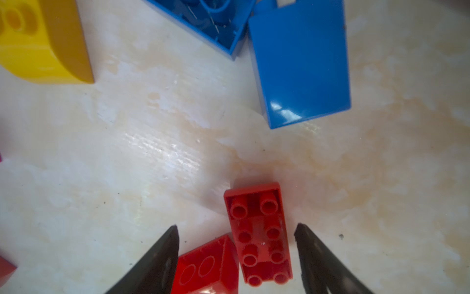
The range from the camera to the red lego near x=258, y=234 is 3.8 inches.
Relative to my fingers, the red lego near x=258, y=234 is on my right.
